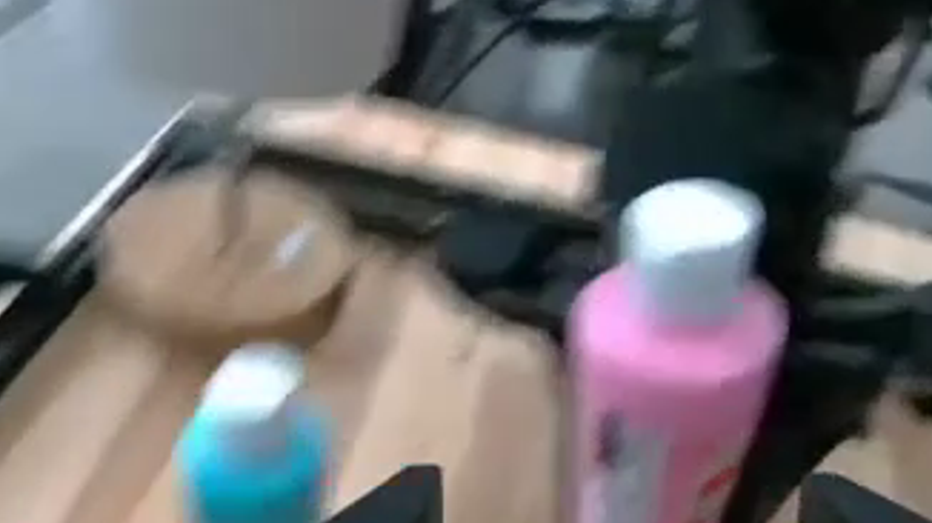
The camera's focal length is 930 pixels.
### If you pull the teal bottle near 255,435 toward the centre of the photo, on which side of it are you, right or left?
right

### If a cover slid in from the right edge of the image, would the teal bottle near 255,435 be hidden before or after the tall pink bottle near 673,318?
after

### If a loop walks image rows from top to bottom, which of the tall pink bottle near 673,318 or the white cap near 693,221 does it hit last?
the tall pink bottle

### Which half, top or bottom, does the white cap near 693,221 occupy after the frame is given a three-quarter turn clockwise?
top

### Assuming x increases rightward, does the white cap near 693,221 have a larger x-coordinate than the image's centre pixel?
yes

